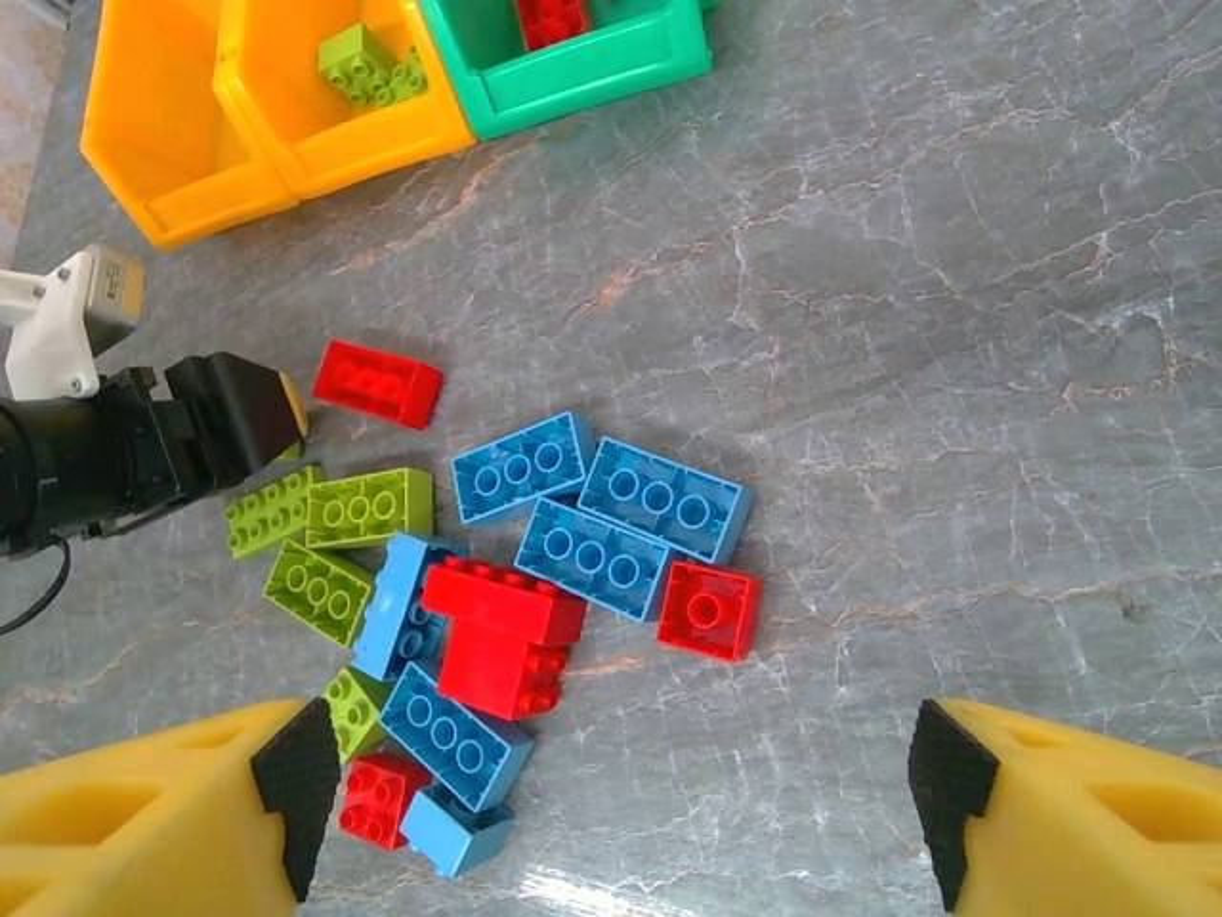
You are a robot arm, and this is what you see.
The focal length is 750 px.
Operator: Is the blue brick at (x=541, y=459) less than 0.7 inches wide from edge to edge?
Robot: No
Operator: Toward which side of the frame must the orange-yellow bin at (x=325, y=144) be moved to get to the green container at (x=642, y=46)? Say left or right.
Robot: Right
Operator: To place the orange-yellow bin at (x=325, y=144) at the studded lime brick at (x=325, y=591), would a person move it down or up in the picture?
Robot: Down
